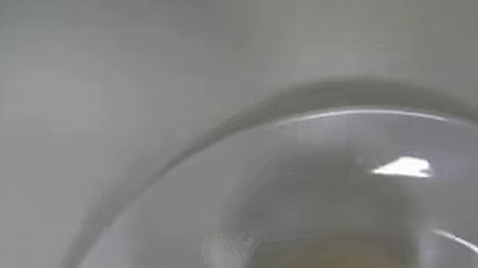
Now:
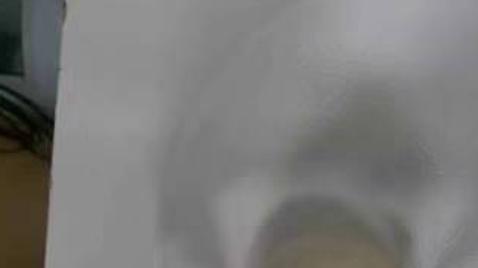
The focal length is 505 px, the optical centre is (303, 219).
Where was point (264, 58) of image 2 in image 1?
[115, 256]
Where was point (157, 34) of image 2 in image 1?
[10, 236]
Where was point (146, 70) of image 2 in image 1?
out of view
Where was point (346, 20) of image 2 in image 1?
[196, 206]
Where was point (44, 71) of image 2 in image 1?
out of view
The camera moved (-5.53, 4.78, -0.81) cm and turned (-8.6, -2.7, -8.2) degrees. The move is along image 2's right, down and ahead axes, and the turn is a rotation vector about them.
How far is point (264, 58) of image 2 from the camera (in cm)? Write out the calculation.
Match in image 1: (115, 256)
Lens distortion: small
With the camera's turn undone = (115, 256) rotated by (8.6, 2.7, 8.2) degrees = (143, 155)
Shift in x = 143 - 264 = -121 px
Pixels from centre = 143 - 303 = -160 px
Depth = (focal length * move right - pixels from centre * move ahead) / shift = (505 * (-5.53) - (-160) * (-0.81)) / (-121) = (-2792.65 - 129.6) / (-121) = -2922.25 / (-121) = 24.2 cm
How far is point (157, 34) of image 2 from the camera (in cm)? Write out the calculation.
Match in image 1: (10, 236)
Lens distortion: small
With the camera's turn undone = (10, 236) rotated by (8.6, 2.7, 8.2) degrees = (44, 121)
Shift in x = 44 - 157 = -113 px
Pixels from centre = 44 - 303 = -259 px
Depth = (focal length * move right - pixels from centre * move ahead) / shift = (505 * (-5.53) - (-259) * (-0.81)) / (-113) = (-2792.65 - 209.79) / (-113) = -3002.44 / (-113) = 26.6 cm
